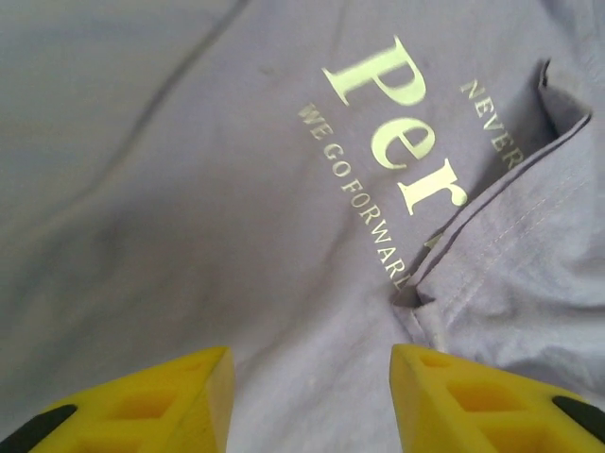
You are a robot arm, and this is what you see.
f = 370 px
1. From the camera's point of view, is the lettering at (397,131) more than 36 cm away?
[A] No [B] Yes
A
